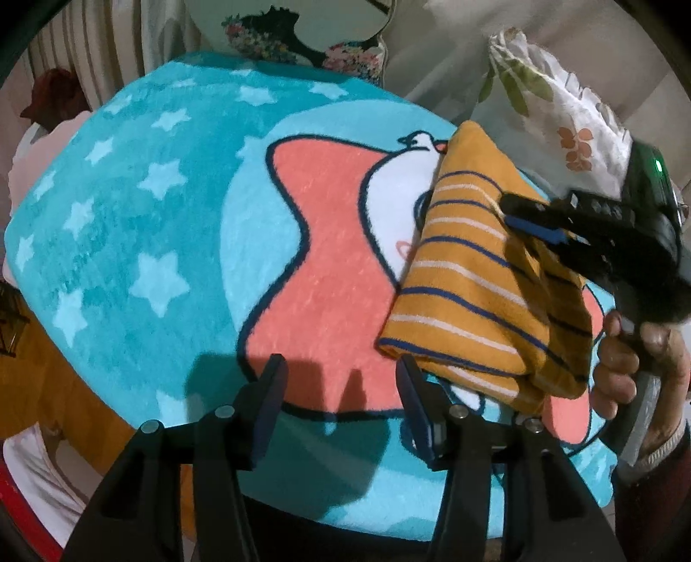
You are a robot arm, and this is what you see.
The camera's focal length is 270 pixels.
Input: Quick one: depth of the spot at (x=528, y=351), in mm?
Output: 169 millimeters
Input: Where along the depth axis is the turquoise cartoon rug at (x=142, y=225), counting from the camera, in mm?
Output: 183 millimeters
Input: The spot at (x=414, y=202) or the spot at (x=425, y=282): which one is farther away from the camera?
Output: the spot at (x=414, y=202)
Input: What's the distance to the spot at (x=246, y=119) from the camera position, in mm?
Output: 249 millimeters
